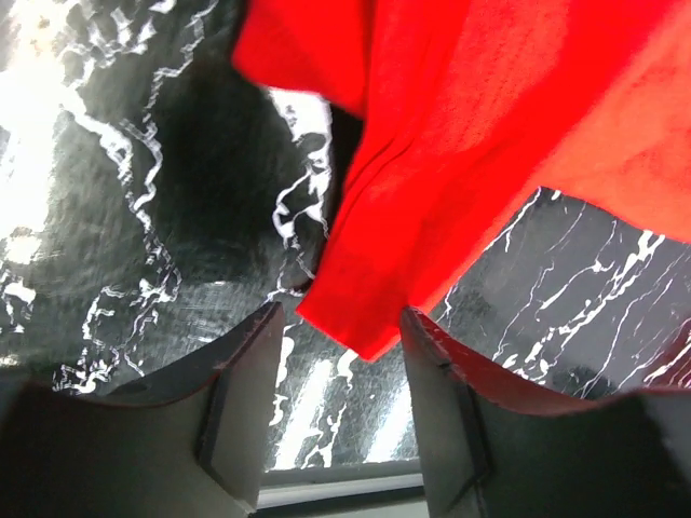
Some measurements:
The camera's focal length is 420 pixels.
The actual distance between the spot at x=85, y=249 and the spot at x=591, y=316 is close to 26.5 cm.
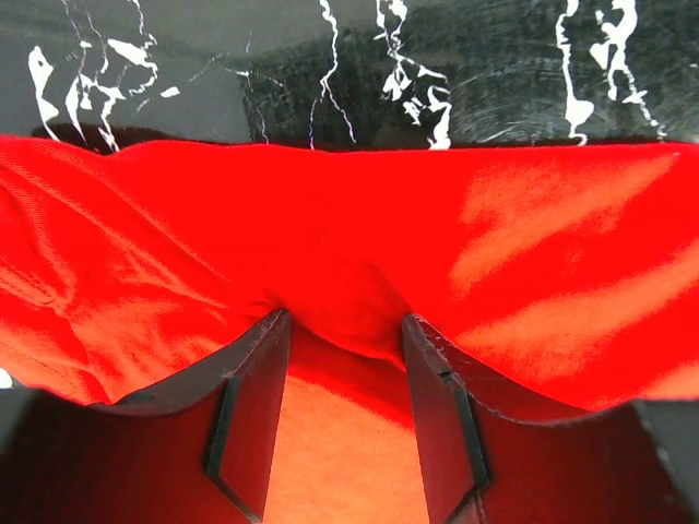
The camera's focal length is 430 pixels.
The actual distance between the spot at x=538, y=334 and the spot at x=398, y=249 is close to 5.5 cm.
